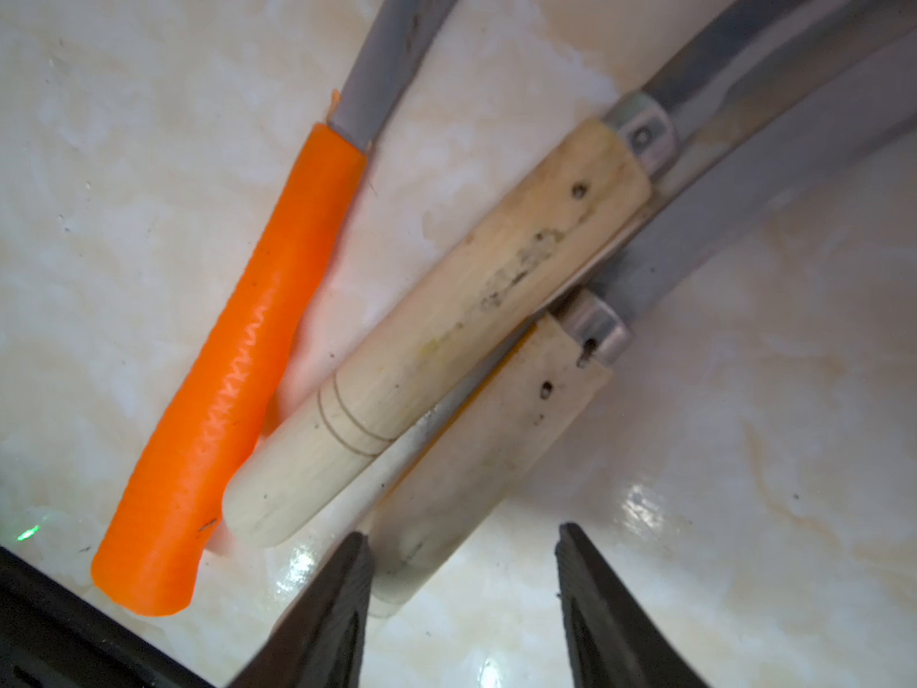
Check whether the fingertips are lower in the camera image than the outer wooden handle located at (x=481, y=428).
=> yes
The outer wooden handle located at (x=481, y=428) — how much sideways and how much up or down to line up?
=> right: 0.1 in; up: 1.1 in
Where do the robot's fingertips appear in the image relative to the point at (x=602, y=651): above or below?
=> above
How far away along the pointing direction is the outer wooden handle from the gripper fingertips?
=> about 0.4 in
